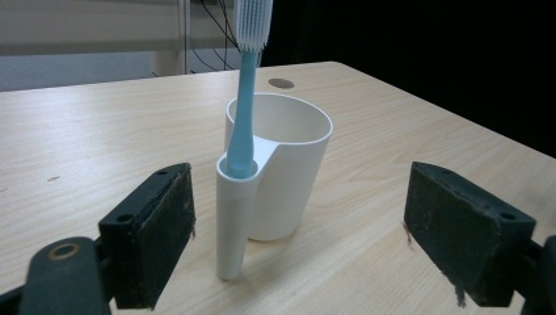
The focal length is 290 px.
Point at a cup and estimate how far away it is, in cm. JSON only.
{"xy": [289, 163], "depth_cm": 17.8}
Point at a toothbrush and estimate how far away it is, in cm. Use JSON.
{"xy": [245, 110], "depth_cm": 11.8}
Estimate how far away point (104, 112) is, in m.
0.347
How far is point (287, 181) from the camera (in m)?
0.189
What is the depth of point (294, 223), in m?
0.230
